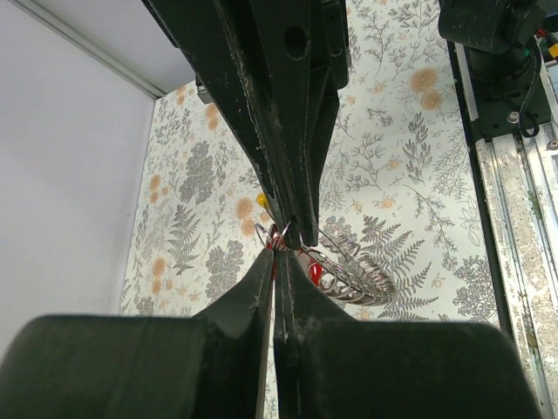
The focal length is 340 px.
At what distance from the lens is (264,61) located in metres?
0.12

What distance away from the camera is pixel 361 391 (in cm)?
2.9

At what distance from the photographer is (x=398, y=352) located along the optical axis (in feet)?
0.10

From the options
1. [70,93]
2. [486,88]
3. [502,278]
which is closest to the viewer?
[502,278]

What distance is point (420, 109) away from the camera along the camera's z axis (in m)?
0.49

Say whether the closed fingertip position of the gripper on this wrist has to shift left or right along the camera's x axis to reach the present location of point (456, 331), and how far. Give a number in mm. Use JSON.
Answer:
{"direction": "right", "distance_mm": 21}

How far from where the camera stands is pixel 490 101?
1.398ft

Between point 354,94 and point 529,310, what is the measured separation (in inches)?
15.32

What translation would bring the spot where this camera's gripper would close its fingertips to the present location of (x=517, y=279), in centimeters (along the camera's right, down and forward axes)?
(26.1, 5.3, 21.6)

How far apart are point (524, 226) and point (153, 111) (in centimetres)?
90.1

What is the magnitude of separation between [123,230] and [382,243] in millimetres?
618

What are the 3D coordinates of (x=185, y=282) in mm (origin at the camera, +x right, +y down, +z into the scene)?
(-183, 130, 647)

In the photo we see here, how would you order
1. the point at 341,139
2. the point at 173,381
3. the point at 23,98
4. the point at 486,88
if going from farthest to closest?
the point at 23,98
the point at 341,139
the point at 486,88
the point at 173,381

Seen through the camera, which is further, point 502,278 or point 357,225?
point 357,225

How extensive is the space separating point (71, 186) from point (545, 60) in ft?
2.78

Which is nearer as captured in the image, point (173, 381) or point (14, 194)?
point (173, 381)

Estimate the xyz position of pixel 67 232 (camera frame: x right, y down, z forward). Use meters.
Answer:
(-0.443, 0.038, 0.697)

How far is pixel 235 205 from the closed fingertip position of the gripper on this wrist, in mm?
493

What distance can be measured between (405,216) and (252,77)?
383mm

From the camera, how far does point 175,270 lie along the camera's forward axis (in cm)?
67.3

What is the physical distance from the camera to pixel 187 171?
2.458 ft

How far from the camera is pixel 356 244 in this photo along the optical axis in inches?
18.41

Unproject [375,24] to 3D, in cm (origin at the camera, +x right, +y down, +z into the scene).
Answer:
(16.3, -32.6, 57.9)

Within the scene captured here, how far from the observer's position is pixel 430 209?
43.9 centimetres

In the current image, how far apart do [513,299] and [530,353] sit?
53mm

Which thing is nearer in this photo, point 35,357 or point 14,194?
point 35,357

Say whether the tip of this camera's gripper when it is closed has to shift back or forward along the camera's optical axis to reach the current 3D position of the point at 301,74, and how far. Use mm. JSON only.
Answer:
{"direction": "back", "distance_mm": 35}
